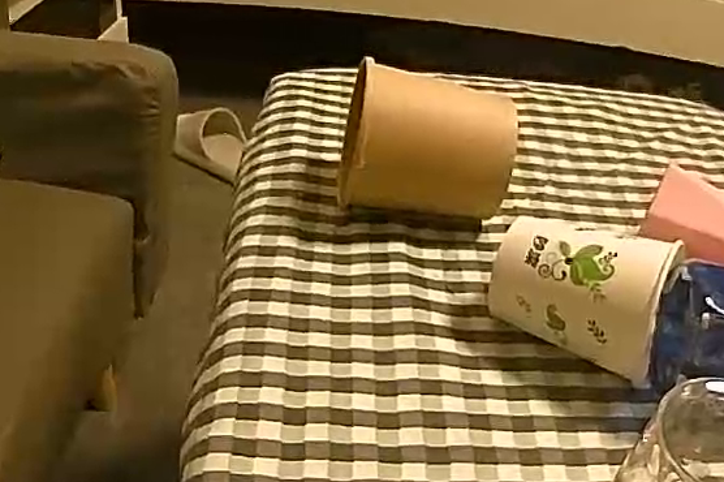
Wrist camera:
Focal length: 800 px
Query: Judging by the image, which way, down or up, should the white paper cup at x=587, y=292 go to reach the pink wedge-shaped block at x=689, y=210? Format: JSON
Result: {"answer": "up"}
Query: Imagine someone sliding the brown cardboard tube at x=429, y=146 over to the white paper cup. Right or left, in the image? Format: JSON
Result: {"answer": "right"}
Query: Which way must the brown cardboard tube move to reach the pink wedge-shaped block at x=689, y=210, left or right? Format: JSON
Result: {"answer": "right"}
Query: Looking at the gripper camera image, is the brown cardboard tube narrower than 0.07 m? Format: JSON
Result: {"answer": false}
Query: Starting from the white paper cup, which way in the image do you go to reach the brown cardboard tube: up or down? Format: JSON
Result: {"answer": "up"}
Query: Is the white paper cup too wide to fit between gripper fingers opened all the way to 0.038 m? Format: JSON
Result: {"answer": true}
